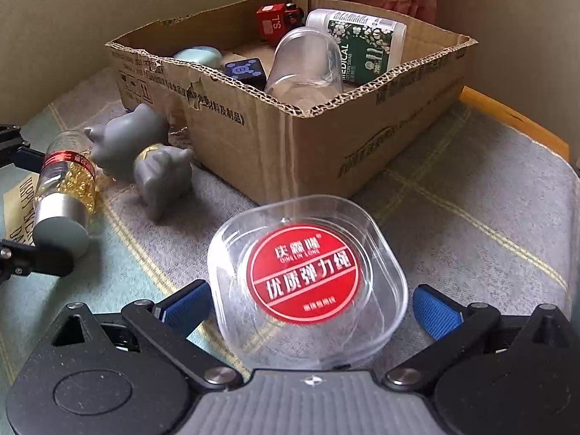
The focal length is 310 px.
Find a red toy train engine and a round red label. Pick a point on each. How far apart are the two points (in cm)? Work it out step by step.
Red toy train engine: pixel (278, 20), depth ≈ 29.8 cm
Round red label: pixel (306, 281), depth ≈ 11.4 cm
Offset in the image plane ≈ 24.2 cm
Depth offset = 29.8 − 11.4 = 18.4 cm
Distance = √(offset in the image plane² + depth offset²) = √(24.2² + 18.4²) = 30.4 cm
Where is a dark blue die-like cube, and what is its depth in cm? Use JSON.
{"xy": [245, 71], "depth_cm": 21.5}
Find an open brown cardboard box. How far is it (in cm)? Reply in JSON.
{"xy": [323, 144], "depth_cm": 12.9}
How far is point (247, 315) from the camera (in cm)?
10.7
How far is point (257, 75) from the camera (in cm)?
21.1
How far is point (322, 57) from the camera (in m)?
0.21
